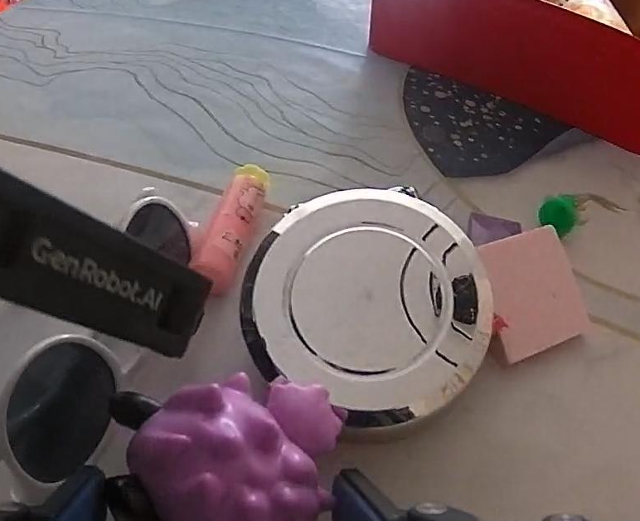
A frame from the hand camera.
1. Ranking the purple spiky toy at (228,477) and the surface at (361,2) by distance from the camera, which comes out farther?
surface at (361,2)
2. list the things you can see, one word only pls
toy
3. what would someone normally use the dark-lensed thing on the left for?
shading eyes from the sun
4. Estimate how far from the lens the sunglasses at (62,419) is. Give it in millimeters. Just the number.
144
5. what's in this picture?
A gripper is at a bumpy purple toy on a pale patterned surface, with a shiny round metal object, a pink tube with a yellow cap, a pink block and a red box around it.
